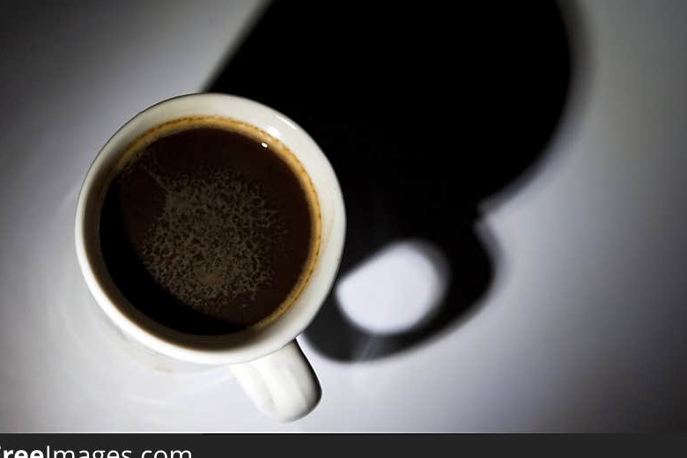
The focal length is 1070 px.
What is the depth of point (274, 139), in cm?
33.1
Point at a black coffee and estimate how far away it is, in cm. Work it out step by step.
Pixel: (209, 226)
Endpoints: (117, 172), (304, 281)
Size in pixels = √((304 − 117)² + (281 − 172)²) = 216 px
True size ≈ 6.8 cm
Depth = focal length × true size / size in pixels = 1070 × 6.8 / 216 = 33.7 cm
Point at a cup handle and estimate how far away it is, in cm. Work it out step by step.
Pixel: (280, 383)
Endpoints: (231, 365), (320, 398)
Size in pixels = √((320 − 231)² + (398 − 365)²) = 95 px
True size ≈ 2.8 cm
Depth = focal length × true size / size in pixels = 1070 × 2.8 / 95 = 31.5 cm
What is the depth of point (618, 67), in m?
0.399
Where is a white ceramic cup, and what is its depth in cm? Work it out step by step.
Pixel: (247, 347)
Endpoints: (155, 104), (292, 418)
Size in pixels = √((292 − 155)² + (418 − 104)²) = 343 px
True size ≈ 10.1 cm
Depth = focal length × true size / size in pixels = 1070 × 10.1 / 343 = 31.5 cm
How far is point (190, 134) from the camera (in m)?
0.332
